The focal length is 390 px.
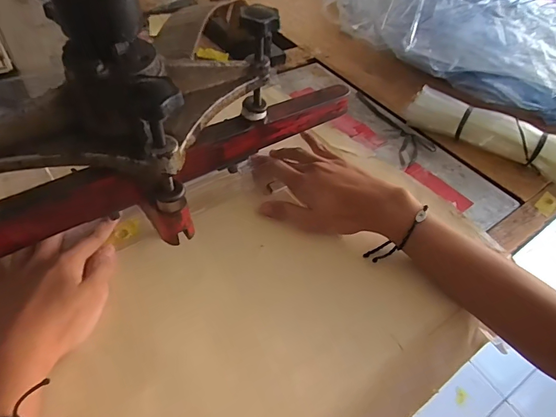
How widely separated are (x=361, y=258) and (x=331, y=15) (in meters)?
0.609

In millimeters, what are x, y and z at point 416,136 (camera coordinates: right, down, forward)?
(195, -102, 537)

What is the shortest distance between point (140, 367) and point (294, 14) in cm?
73.5

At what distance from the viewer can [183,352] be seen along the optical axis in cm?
32.7

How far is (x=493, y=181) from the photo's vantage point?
49.4 cm

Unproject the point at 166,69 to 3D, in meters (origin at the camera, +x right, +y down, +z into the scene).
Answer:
(-0.083, -0.104, 0.296)

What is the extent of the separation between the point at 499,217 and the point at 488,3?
1.446 ft

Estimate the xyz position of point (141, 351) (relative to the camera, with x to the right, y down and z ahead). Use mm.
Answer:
(-110, 116, 323)

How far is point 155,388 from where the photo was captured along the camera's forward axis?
1.014 ft

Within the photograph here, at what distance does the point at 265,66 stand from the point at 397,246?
214 millimetres

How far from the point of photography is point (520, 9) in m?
0.679

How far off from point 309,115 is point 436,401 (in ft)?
3.606

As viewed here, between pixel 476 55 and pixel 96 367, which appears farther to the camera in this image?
pixel 476 55

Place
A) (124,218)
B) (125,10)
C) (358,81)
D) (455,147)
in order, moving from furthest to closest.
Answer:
1. (358,81)
2. (455,147)
3. (124,218)
4. (125,10)

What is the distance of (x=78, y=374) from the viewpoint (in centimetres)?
29.9

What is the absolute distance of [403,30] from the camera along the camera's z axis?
1.966ft

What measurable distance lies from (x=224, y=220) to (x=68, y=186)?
0.512 feet

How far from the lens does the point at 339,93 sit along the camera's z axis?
1.442 feet

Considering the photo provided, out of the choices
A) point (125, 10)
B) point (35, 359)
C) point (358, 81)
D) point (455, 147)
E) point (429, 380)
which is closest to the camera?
point (125, 10)

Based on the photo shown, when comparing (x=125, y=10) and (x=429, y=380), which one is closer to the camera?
(x=125, y=10)

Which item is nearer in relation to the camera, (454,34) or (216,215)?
(216,215)

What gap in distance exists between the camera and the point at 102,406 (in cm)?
29.2

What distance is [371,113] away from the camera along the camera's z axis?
0.577 metres
